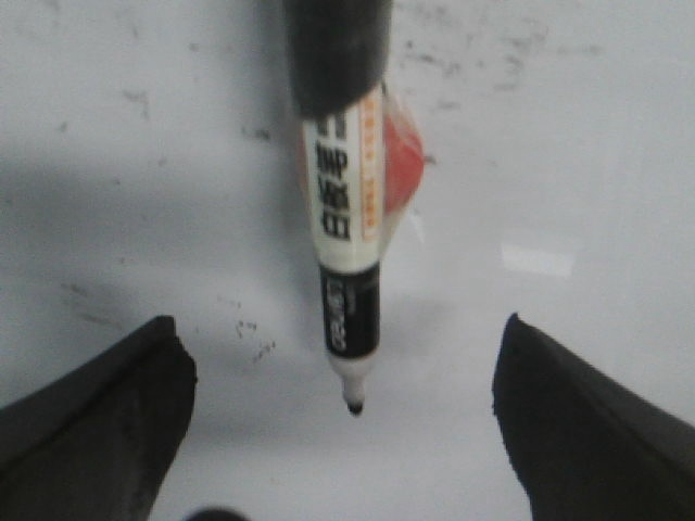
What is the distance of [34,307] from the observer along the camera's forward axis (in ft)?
0.550

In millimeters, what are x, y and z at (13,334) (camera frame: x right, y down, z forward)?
(-110, 32, 176)

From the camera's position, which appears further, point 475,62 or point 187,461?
point 187,461

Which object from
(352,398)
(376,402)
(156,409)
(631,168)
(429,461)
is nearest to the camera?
(156,409)

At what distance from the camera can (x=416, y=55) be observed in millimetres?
115

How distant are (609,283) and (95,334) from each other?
158mm

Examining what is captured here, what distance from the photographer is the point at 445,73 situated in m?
0.117

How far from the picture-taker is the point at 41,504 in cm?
6.8

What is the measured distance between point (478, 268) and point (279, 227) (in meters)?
0.056

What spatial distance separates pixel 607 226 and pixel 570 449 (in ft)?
0.231

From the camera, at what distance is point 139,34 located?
0.379ft

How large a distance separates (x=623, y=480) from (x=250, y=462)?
17.5 cm

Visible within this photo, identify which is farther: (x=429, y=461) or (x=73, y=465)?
(x=429, y=461)

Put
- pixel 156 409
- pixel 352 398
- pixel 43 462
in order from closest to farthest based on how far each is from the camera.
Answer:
1. pixel 43 462
2. pixel 156 409
3. pixel 352 398

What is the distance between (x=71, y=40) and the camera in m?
0.117

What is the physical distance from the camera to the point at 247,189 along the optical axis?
13.7 cm

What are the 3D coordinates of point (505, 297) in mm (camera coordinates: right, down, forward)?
(46, 18, 155)

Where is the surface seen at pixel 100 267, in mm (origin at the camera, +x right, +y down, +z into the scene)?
(-72, 9, 156)

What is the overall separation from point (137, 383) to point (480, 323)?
0.104 metres

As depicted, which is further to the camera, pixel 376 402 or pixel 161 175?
pixel 376 402

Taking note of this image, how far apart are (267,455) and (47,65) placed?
0.530ft

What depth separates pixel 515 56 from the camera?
114 mm

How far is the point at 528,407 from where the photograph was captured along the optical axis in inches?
4.01
